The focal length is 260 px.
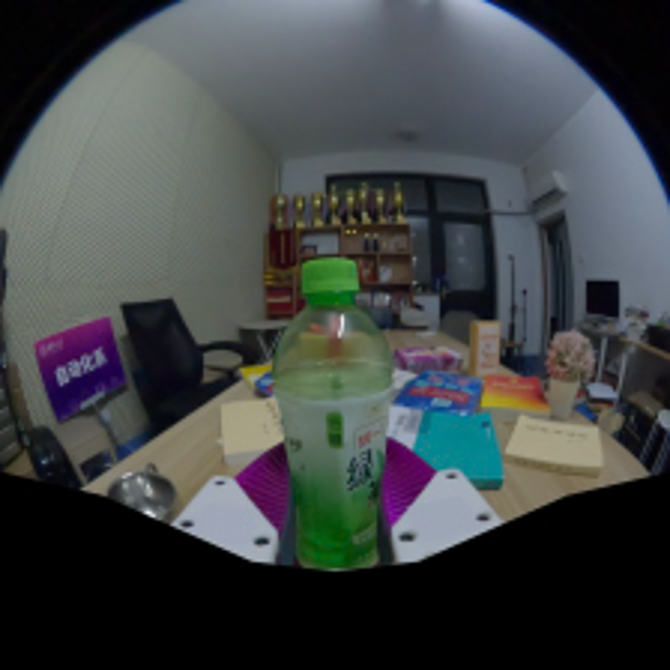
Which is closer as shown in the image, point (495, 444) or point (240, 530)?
point (240, 530)

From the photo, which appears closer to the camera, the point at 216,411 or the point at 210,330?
the point at 216,411

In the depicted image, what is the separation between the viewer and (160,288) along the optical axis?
1476mm

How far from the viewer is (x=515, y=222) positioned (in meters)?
2.855

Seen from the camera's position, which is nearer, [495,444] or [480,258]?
[495,444]

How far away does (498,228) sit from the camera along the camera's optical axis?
2.928 meters

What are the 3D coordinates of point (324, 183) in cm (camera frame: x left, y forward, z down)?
(16.7, 318.4, -206.2)

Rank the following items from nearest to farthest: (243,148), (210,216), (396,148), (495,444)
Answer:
(495,444) → (210,216) → (243,148) → (396,148)

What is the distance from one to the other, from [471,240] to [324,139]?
2.363 meters

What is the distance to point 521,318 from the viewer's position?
3.052 m

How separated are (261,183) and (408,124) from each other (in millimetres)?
1961

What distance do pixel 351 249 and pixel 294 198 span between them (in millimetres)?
1032

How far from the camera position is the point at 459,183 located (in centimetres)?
293.6

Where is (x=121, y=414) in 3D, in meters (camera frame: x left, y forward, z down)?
(1.278, 1.077, 0.479)

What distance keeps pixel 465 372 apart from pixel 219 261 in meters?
2.235

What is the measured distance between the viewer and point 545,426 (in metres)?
0.301

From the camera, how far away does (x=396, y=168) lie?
9.874ft

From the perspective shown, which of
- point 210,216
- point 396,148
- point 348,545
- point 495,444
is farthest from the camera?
point 396,148

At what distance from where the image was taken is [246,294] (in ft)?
9.107

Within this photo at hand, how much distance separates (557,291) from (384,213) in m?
2.829

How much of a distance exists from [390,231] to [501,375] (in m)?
2.773

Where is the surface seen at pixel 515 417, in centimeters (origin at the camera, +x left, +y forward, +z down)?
(-31.8, 36.4, 14.9)

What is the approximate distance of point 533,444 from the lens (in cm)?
26.9
